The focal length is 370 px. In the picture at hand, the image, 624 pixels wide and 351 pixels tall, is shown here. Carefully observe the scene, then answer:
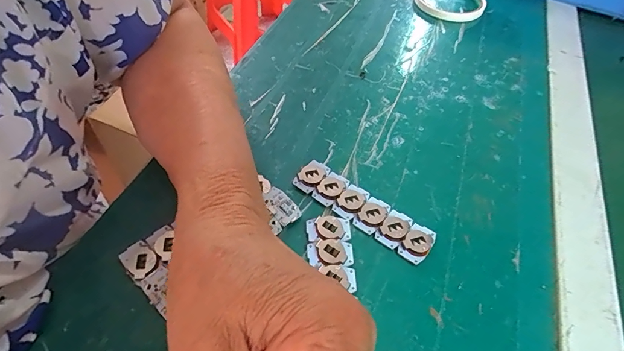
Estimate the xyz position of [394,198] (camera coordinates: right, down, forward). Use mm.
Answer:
(62, 17, 282)

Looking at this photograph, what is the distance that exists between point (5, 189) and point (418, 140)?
284 mm

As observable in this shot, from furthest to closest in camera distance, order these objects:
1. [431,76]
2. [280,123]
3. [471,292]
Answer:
1. [431,76]
2. [280,123]
3. [471,292]

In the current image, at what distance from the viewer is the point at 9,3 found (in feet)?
0.593

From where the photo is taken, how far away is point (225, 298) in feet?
0.435

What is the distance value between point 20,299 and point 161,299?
7.3cm

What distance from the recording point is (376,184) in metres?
0.291

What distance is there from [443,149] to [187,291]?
0.248 metres

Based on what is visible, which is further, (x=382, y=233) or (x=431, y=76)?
(x=431, y=76)

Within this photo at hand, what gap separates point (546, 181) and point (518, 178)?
2.4 centimetres

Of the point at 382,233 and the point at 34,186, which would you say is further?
the point at 382,233

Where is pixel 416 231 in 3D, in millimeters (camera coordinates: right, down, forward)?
(72, 39, 260)

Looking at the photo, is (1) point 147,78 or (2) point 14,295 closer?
(2) point 14,295

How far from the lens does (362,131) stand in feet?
1.069

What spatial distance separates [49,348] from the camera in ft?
0.670

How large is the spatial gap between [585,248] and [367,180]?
0.162m

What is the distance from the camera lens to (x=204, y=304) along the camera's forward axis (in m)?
0.134

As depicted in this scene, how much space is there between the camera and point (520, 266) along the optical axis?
0.255 meters

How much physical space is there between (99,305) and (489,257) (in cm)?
25.0

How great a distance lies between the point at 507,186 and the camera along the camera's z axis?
0.980ft

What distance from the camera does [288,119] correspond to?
328 mm

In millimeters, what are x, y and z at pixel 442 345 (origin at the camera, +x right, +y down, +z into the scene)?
(76, 99, 219)

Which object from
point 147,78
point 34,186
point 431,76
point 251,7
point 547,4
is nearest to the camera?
point 34,186
